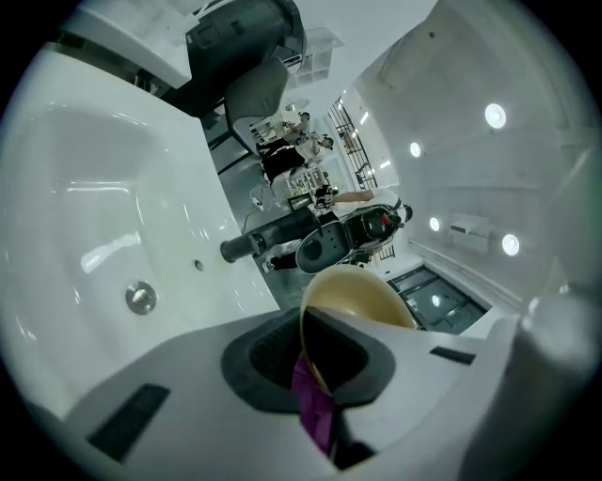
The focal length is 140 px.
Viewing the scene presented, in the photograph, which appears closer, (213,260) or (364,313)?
(364,313)

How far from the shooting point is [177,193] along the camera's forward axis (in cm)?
18.2

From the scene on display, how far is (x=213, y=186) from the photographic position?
272mm

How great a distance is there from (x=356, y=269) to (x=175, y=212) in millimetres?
260

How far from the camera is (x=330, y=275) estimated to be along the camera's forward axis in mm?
126

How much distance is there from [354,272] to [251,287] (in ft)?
0.783

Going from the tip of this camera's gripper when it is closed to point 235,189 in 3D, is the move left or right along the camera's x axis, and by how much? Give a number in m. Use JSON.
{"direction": "left", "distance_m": 0.687}

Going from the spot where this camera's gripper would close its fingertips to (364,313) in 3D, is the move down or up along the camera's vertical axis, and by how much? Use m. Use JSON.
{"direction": "down", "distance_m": 0.026}

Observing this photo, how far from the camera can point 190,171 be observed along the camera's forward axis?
8.49 inches

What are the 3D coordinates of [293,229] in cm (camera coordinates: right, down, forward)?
(-1.4, -1.5, 23.2)

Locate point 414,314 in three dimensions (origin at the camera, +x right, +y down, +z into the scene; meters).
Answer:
(3.678, 2.477, 3.587)

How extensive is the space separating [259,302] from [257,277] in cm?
5.7

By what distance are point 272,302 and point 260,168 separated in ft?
8.272

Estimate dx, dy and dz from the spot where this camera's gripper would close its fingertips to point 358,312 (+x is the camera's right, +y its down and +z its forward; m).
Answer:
(0.053, 0.025, 0.025)

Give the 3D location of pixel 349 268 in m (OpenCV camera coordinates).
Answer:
(0.046, 0.029, 0.131)

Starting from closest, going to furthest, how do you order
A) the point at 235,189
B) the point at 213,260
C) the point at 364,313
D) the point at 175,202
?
the point at 364,313 → the point at 175,202 → the point at 213,260 → the point at 235,189

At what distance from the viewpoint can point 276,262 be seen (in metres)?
1.503

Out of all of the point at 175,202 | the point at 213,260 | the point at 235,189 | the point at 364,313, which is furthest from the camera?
the point at 235,189

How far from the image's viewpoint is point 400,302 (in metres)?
0.128

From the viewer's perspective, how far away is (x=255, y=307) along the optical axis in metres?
0.281

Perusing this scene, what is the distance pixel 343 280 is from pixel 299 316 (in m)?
0.058

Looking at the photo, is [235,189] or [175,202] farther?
[235,189]

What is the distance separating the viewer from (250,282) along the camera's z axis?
0.296 meters

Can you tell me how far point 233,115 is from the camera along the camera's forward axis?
1.912 ft

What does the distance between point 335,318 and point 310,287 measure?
0.033 m

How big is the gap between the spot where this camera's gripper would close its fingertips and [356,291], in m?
0.056

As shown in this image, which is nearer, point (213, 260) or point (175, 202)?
point (175, 202)
